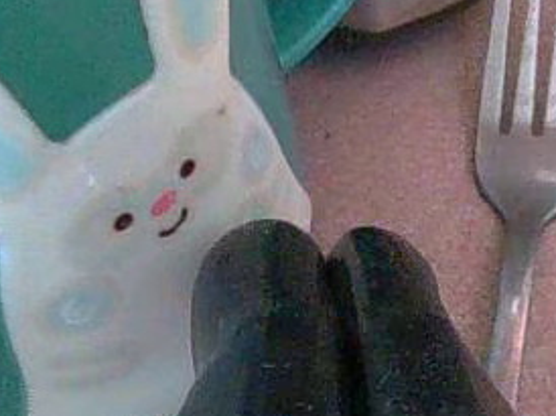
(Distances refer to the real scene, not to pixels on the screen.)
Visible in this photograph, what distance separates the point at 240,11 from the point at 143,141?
2.0 cm

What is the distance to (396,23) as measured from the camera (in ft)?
0.565

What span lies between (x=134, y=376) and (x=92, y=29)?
53 mm

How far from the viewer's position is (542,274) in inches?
5.50

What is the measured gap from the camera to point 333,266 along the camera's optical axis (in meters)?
0.102

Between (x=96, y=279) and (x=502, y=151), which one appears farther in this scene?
(x=502, y=151)

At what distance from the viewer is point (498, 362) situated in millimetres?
130

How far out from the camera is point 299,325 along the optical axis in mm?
82

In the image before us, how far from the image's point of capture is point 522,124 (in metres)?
0.162

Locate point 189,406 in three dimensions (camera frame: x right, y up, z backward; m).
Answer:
(-0.008, -0.019, -0.077)

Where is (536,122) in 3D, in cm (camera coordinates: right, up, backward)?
(5.1, 1.7, -16.2)

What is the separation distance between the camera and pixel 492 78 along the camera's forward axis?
171 mm

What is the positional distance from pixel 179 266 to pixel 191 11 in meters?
0.032

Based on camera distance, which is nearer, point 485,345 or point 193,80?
point 193,80

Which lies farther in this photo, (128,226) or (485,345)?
(485,345)

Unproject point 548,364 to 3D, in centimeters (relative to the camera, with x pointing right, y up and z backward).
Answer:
(4.3, -2.5, -12.9)

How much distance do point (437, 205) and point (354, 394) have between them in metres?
0.089

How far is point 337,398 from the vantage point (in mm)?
68

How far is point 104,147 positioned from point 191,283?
2.6 cm

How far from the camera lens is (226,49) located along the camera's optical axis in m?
0.091

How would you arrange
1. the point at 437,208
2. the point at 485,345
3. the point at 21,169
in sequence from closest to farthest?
the point at 21,169 < the point at 485,345 < the point at 437,208

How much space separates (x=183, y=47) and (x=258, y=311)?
0.095ft

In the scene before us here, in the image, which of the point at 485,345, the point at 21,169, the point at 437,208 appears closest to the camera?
the point at 21,169
